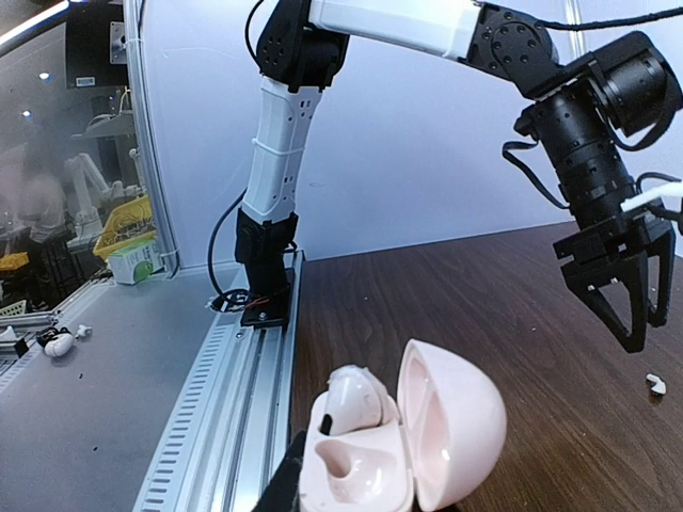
farther target (pixel [418, 268], the pink charging case at [400, 444]): Pixel [418, 268]
farther target (pixel [146, 480], pixel [329, 76]): Pixel [329, 76]
farther target (pixel [428, 212], pixel [646, 356]): Pixel [428, 212]
